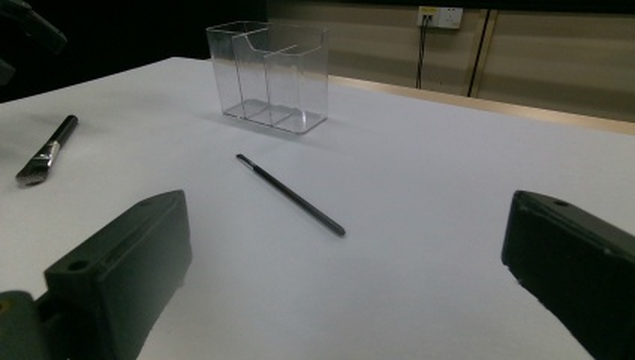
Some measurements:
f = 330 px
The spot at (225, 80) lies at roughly 37.7 centimeters from the camera.
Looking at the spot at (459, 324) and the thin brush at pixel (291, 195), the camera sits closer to the spot at (459, 324).
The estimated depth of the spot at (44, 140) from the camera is 36.4 centimeters.
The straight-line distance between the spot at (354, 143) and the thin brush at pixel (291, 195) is 10.9 centimeters.
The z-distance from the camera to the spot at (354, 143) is 33.8 centimeters.
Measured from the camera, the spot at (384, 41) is 147.4 centimeters away.
